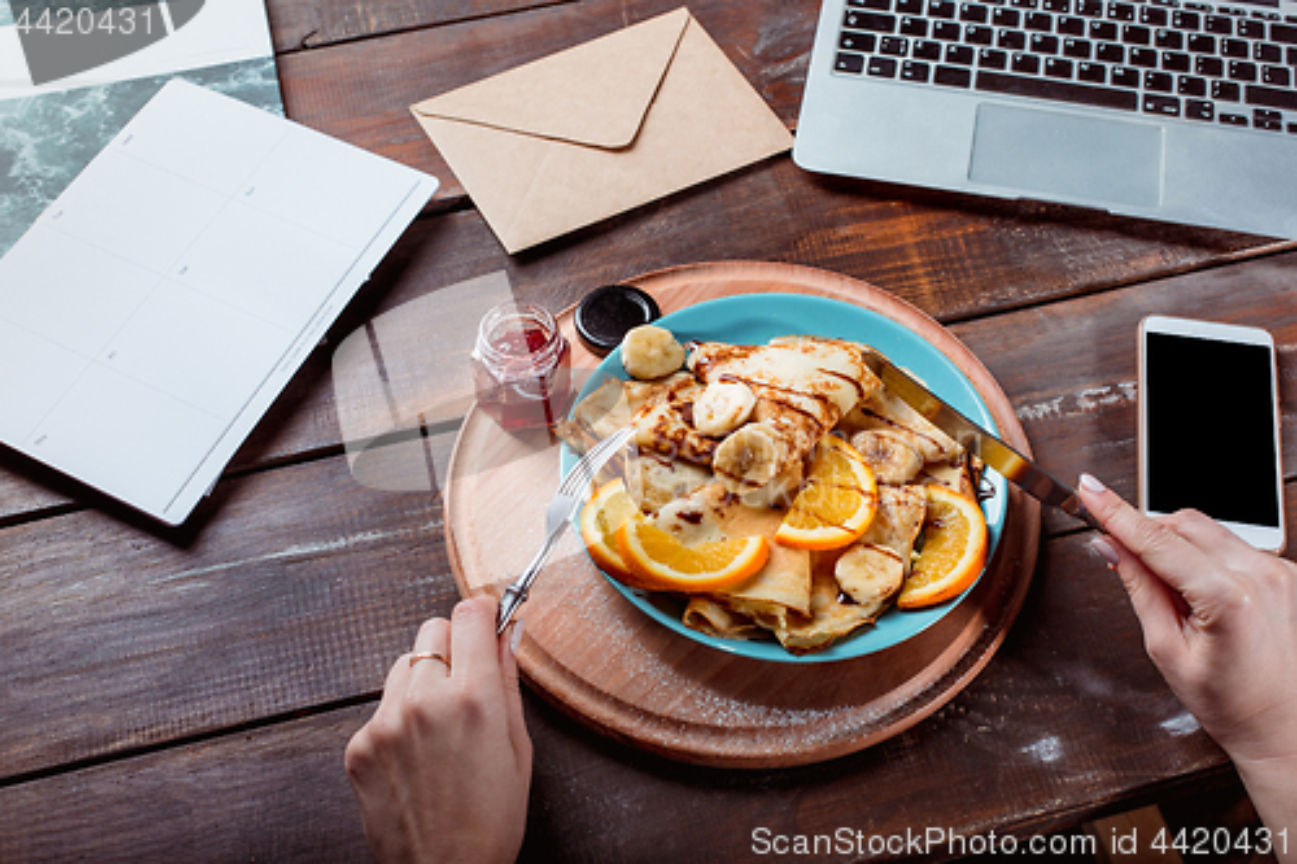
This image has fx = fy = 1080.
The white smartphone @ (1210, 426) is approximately 3 inches in width.
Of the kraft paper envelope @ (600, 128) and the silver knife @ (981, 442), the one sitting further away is the kraft paper envelope.
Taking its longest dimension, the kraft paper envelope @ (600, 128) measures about 7 inches.
